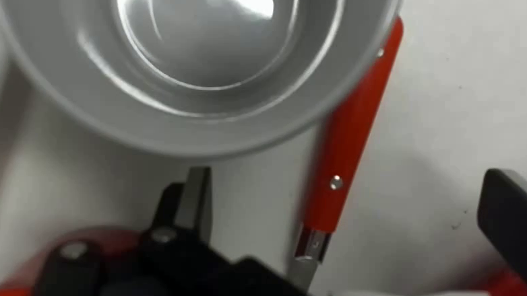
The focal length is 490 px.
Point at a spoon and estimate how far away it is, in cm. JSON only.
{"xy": [350, 135], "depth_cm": 18.9}
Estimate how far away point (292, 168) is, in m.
0.198
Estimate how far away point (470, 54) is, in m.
0.195
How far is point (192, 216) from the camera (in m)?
0.126
